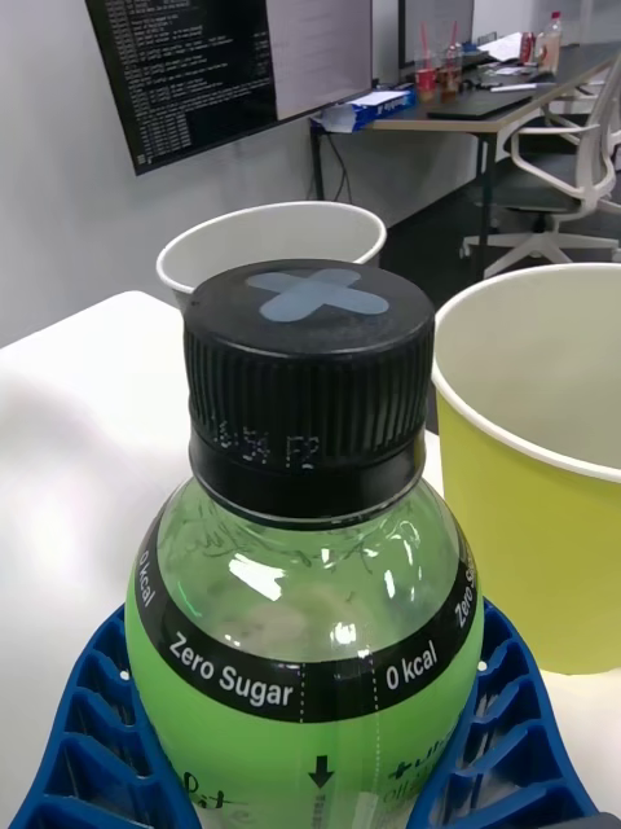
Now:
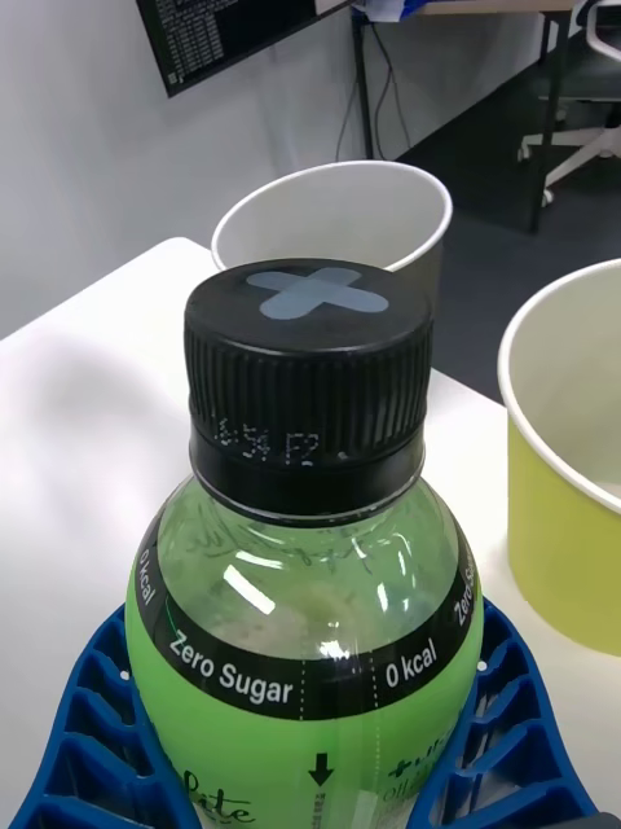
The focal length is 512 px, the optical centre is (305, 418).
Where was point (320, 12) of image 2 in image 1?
[281, 118]
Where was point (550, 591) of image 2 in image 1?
[486, 596]
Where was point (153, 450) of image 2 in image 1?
[86, 480]
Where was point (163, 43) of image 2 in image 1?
[135, 128]
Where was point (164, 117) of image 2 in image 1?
[132, 194]
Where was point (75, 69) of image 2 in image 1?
[49, 145]
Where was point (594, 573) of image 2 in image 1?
[523, 556]
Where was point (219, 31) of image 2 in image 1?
[188, 124]
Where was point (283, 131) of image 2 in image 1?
hidden
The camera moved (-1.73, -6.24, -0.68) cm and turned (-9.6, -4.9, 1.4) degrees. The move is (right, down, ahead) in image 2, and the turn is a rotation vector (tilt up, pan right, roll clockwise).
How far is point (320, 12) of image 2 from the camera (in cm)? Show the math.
Same point in image 1: (281, 118)
Lens distortion: too large to triangulate
Depth by eye ≈ 167.3 cm
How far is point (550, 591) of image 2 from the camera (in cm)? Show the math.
Same point in image 1: (486, 596)
Lens distortion: small
Corrected for the turn = (486, 596) rotated by (9.6, 4.9, -1.4) degrees = (531, 504)
Disparity in y = 504 - 591 = -87 px
Pixels from centre = 504 - 418 = 86 px
Depth = (focal length · move down - pixels from centre · move ahead) / disparity = (512 · (-6.24) - 86 · (-0.68)) / (-87) = (-3194.88 - (-58.48)) / (-87) = -3136.4 / (-87) = 36.1 cm
